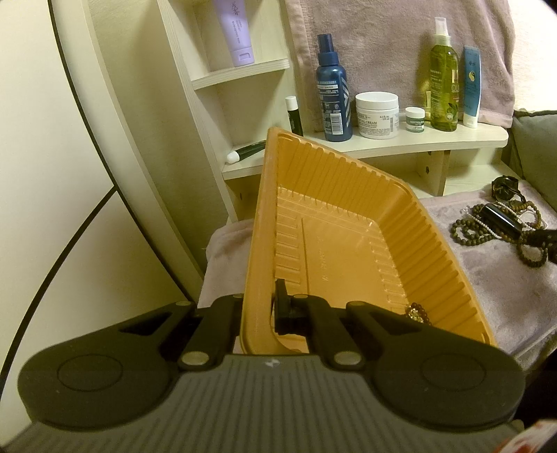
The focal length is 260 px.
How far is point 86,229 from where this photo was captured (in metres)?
0.340

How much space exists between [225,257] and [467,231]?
338 millimetres

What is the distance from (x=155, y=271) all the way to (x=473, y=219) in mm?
603

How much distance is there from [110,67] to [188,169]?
25.3 cm

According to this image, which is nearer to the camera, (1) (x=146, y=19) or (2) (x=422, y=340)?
(2) (x=422, y=340)

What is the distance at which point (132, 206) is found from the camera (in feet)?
1.514

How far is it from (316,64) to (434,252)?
291mm

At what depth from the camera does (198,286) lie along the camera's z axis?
58.9 centimetres

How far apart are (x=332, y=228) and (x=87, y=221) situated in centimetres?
38.1

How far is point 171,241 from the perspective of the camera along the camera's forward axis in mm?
513

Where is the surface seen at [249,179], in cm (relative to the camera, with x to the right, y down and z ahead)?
(-3.8, -6.4, 39.6)

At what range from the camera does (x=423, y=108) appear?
337mm

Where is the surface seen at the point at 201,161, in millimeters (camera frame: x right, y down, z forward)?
(-129, -106, 437)

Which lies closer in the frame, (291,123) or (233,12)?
(233,12)

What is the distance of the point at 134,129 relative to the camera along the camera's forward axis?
1.329ft

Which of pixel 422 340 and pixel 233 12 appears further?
pixel 233 12

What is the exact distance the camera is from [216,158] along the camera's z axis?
0.334 meters

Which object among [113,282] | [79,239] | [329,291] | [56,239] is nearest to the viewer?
[329,291]

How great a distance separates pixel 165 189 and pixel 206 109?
0.747 ft

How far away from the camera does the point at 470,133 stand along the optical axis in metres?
0.309

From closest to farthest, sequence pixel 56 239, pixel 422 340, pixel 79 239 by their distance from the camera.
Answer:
pixel 422 340, pixel 56 239, pixel 79 239

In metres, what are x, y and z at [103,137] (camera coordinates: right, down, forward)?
(-0.307, -0.150, 0.370)

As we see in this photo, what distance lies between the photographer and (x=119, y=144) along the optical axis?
383 mm
